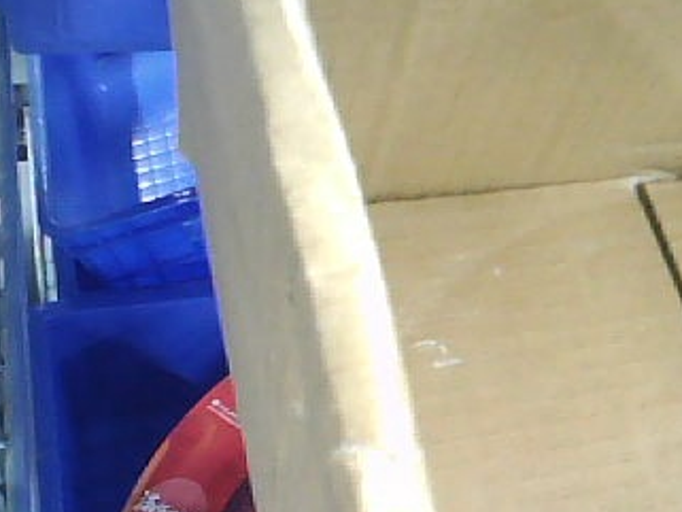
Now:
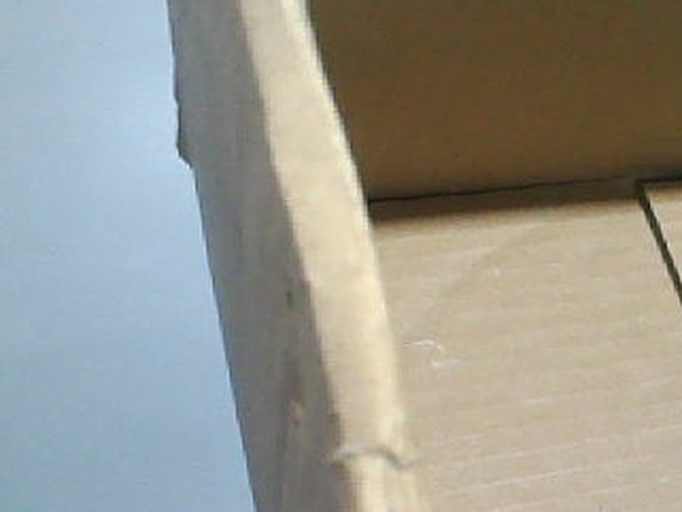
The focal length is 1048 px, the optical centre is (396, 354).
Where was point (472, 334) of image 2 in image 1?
[473, 334]
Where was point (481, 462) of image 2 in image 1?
[482, 462]
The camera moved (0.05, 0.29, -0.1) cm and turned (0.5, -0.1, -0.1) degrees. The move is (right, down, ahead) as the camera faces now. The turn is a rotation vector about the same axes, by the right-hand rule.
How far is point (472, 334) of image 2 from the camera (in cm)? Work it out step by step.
Match in image 1: (473, 334)
Lens distortion: small
Corrected for the turn = (473, 334) rotated by (-0.5, 0.1, 0.1) degrees = (475, 343)
Shift in y = 343 - 334 = 9 px, too small to triangulate
Depth: about 33.3 cm
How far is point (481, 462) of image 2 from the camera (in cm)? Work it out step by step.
Match in image 1: (482, 462)
Lens distortion: small
Corrected for the turn = (482, 462) rotated by (-0.5, 0.1, 0.1) degrees = (484, 471)
Shift in y = 471 - 462 = 9 px, too small to triangulate
Depth: about 32.1 cm
